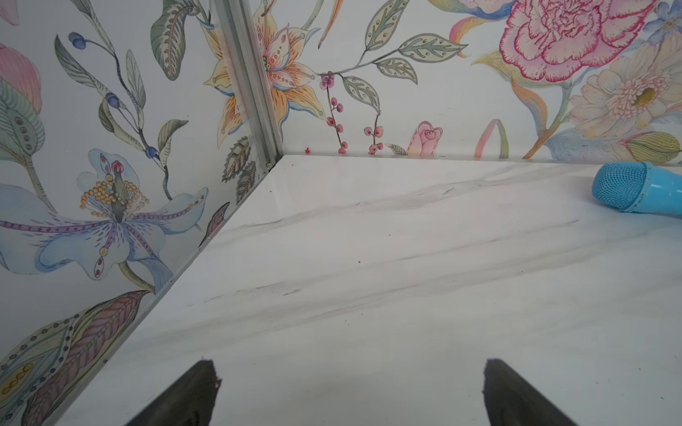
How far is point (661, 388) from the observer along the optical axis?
0.163 metres

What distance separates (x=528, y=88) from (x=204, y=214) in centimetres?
48.8

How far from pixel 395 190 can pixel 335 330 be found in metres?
0.200

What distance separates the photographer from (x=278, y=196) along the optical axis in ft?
1.267

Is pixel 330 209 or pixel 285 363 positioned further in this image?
pixel 330 209

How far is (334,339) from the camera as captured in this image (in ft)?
0.706

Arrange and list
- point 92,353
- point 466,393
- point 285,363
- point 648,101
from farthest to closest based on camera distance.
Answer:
point 648,101
point 92,353
point 285,363
point 466,393

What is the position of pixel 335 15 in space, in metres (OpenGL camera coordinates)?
(-0.007, 0.259, -0.398)

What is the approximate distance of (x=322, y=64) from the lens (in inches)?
17.22

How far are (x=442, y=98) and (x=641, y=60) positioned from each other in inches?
9.25

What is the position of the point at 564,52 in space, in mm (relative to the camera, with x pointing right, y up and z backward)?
(289, 193, -352)

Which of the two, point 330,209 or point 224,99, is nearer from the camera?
point 330,209

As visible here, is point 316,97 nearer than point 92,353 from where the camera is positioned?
No

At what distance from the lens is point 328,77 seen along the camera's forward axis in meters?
0.446

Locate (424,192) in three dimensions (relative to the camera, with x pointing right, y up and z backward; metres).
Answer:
(0.108, 0.025, -0.355)

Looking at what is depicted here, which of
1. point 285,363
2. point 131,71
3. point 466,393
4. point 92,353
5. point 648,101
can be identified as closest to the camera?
point 466,393

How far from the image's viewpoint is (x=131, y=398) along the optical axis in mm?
201

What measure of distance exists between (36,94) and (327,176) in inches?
11.50

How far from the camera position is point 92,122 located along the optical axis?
27.7 cm

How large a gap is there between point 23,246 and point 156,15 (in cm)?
26.1

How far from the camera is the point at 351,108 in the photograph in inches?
18.18

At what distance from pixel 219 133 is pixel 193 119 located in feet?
0.158

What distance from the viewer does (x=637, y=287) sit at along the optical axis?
0.216 meters
